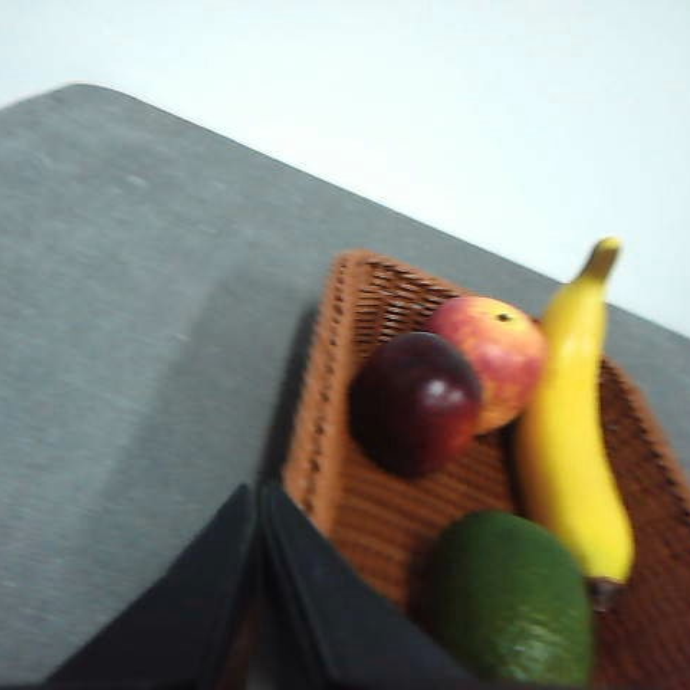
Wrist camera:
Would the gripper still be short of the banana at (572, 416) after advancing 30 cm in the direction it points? No
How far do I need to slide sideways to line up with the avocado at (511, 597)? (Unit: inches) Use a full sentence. Compared with the fingertips, the avocado at (511, 597) sits off to the side by 3.2 in to the right.
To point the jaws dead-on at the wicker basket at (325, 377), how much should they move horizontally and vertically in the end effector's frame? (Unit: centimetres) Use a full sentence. The sideways and vertical offset from the gripper's axis to the wicker basket at (325, 377) is 2.6 cm to the right and 3.6 cm down.
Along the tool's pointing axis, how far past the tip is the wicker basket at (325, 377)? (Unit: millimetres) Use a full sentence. To be level with the wicker basket at (325, 377), the gripper must still advance 144 mm.
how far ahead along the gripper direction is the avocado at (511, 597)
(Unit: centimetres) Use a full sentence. The remaining forward travel before the fingers are even with the avocado at (511, 597) is 6.8 cm.
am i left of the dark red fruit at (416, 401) Yes
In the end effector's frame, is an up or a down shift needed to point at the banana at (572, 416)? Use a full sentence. For pointing at the banana at (572, 416), the required vertical shift in gripper coordinates is down.
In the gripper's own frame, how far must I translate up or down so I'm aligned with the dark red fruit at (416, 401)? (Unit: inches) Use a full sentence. The up/down offset of the dark red fruit at (416, 401) from the tool axis, in gripper coordinates, is 2.2 in down.
